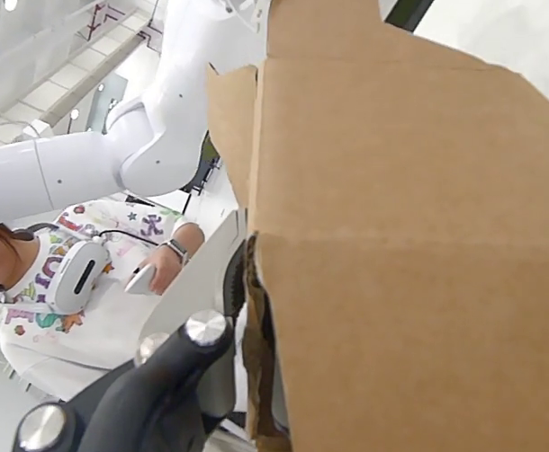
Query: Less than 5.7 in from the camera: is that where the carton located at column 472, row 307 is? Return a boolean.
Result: true
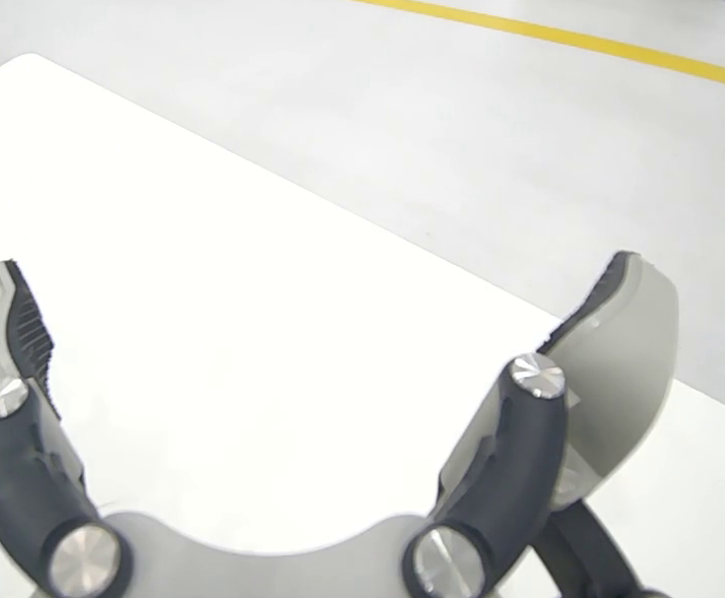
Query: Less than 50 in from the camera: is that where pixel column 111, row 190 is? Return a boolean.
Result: true
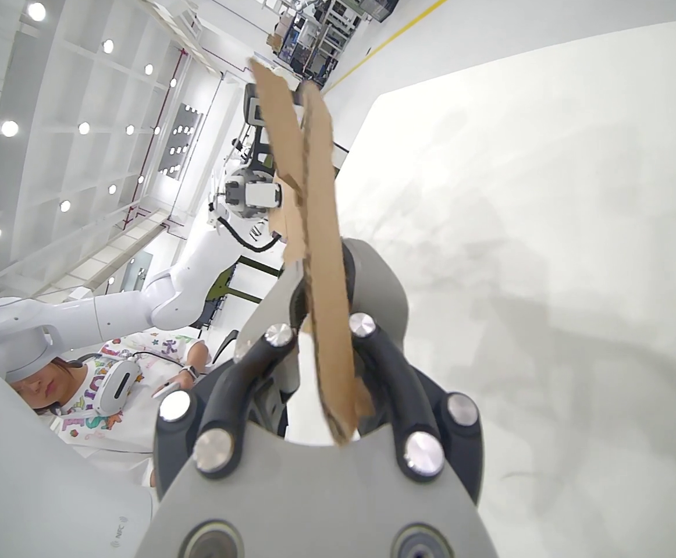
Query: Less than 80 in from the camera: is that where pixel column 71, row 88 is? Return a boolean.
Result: false
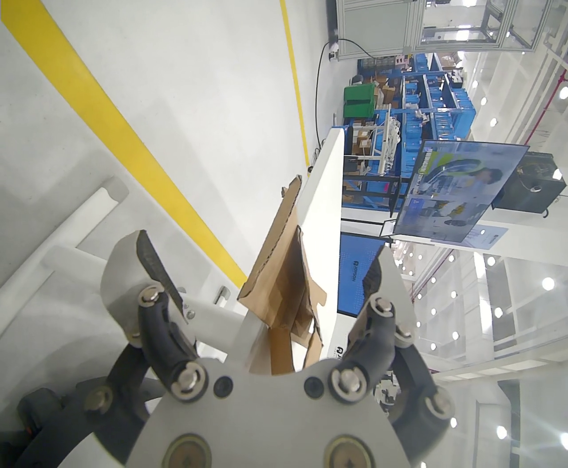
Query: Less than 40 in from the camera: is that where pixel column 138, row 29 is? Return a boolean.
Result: true
